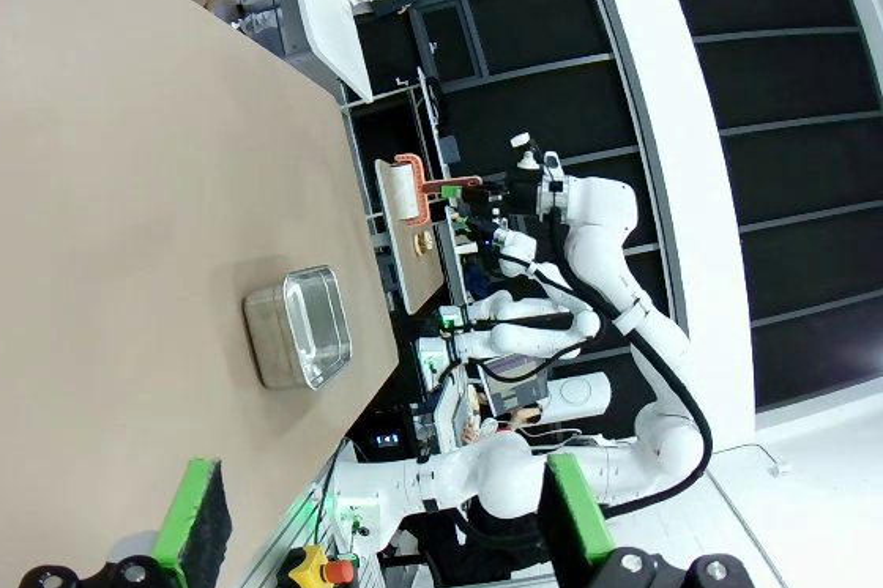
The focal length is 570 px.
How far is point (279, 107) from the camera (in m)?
0.812
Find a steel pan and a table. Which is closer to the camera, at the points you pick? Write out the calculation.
Steel pan: pixel (300, 328), depth ≈ 60.5 cm
Table: pixel (32, 238), depth ≈ 31.8 cm
Compare the depths: 31.8 < 60.5
Closer to the camera: table
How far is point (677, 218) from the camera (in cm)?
359.6
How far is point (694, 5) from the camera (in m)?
3.288
